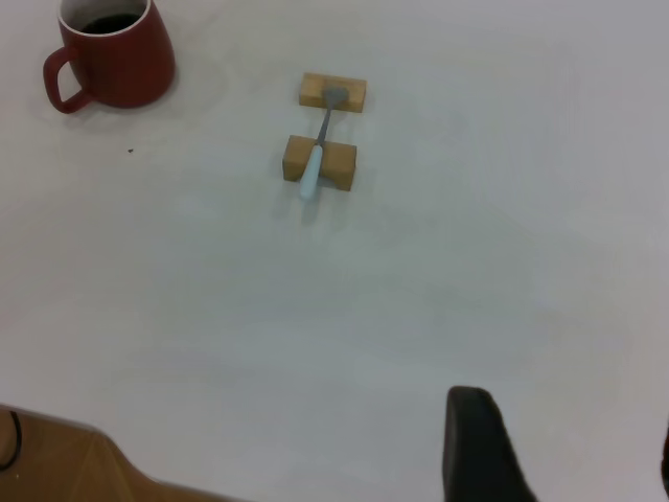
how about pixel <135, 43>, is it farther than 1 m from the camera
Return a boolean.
False
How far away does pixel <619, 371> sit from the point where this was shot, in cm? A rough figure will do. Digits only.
49
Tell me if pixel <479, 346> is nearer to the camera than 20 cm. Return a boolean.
False
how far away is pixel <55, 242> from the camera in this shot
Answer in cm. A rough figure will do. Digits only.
53
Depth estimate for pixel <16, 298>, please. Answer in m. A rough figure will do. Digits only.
0.50
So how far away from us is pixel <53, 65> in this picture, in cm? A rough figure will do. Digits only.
55
